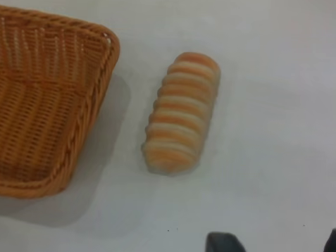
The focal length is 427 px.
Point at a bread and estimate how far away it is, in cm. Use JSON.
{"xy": [181, 111], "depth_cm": 45.1}
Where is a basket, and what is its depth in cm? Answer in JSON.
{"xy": [96, 90], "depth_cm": 42.9}
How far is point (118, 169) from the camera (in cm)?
47.8
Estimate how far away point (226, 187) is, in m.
0.453
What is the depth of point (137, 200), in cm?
45.9
